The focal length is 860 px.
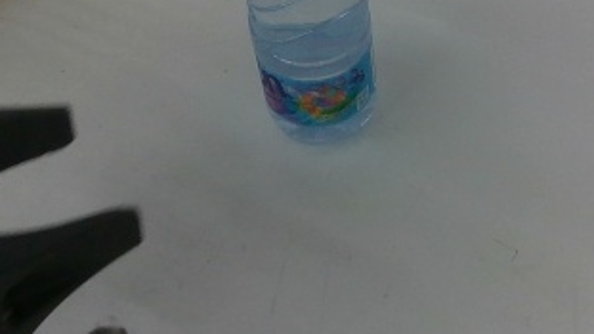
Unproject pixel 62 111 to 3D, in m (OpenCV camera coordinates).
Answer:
(-0.112, -0.026, 0.419)

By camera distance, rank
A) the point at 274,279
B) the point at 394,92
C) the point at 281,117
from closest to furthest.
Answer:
the point at 274,279 < the point at 281,117 < the point at 394,92

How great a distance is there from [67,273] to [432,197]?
21.2cm

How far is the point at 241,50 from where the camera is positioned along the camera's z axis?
559mm

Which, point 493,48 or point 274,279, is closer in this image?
point 274,279

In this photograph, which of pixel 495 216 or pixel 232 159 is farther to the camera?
pixel 232 159

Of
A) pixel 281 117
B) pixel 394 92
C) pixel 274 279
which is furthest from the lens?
pixel 394 92

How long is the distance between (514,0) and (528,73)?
67 millimetres

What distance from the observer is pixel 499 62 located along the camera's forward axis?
539 millimetres

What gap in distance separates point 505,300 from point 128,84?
266 mm

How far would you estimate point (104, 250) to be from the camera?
363mm

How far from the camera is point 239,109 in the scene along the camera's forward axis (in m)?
0.53

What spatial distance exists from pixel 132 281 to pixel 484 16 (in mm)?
284

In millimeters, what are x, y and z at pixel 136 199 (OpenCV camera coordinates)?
(-90, 18, 492)

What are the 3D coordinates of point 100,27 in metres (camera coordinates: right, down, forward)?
(-0.130, -0.092, 0.580)

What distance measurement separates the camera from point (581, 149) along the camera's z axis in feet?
1.62

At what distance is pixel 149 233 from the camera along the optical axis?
477mm

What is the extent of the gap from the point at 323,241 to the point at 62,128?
0.15 m

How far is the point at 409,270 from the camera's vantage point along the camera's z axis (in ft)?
1.49

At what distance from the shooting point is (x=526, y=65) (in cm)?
53.6

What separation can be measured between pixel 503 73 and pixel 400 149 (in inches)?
3.51

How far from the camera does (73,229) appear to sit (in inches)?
13.74

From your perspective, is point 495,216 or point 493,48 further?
point 493,48
